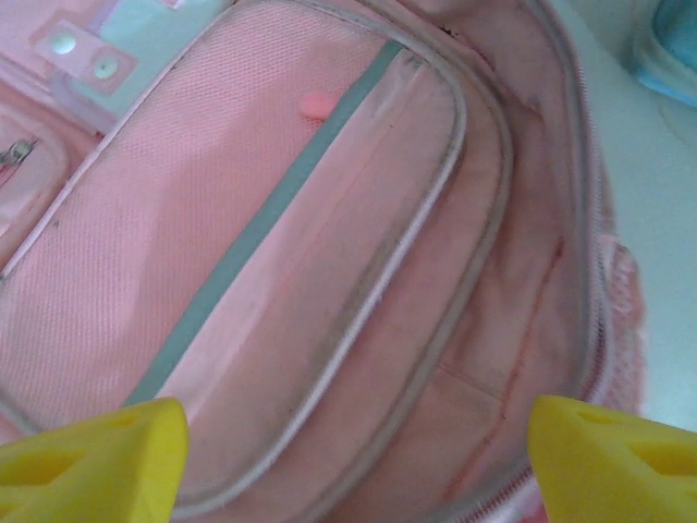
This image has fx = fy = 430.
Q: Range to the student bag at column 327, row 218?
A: Estimated at 16.9 cm.
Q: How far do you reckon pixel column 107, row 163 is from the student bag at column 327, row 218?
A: Roughly 11.0 cm in a straight line.
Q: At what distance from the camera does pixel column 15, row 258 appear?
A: That's 18.7 cm.
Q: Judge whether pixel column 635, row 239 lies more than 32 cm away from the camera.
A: No
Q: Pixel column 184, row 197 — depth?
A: Depth: 18.5 cm.
